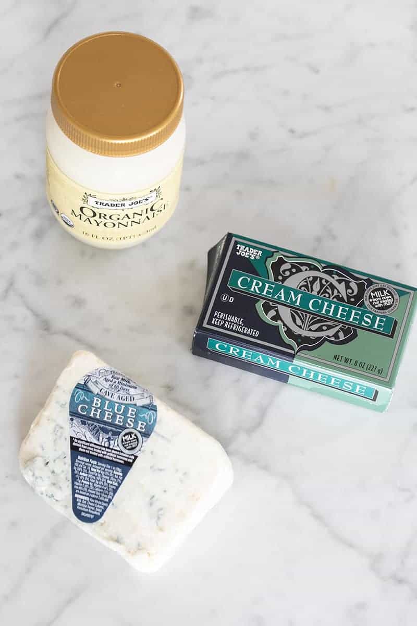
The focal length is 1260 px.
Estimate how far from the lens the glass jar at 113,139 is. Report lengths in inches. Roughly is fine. 27 inches
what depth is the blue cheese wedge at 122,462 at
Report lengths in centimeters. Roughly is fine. 73 centimeters
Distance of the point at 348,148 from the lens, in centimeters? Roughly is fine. 84 centimeters
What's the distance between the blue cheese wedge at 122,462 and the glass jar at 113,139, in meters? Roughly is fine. 0.19 meters
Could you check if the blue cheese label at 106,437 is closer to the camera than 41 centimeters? no
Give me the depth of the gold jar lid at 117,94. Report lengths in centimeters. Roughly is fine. 69 centimeters
